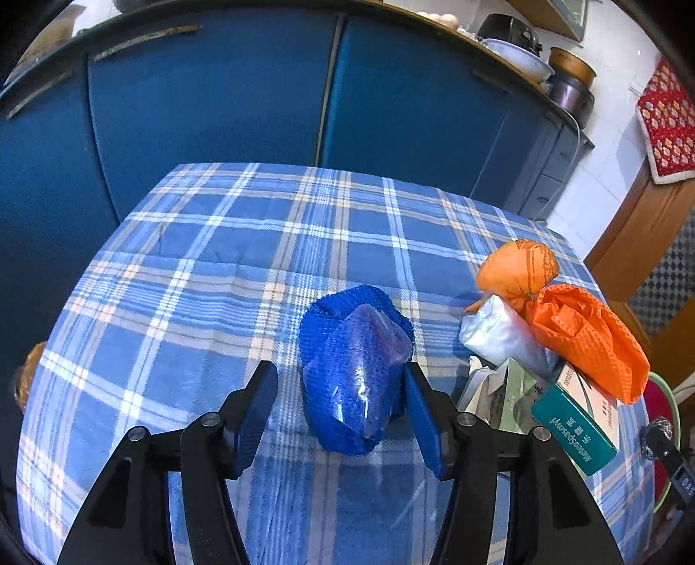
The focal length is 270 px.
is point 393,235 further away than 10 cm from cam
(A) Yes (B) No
(A) Yes
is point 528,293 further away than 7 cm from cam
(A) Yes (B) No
(A) Yes
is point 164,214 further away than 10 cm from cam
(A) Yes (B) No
(A) Yes
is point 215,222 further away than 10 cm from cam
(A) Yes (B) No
(A) Yes
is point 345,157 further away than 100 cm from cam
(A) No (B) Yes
(A) No
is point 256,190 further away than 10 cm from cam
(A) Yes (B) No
(A) Yes
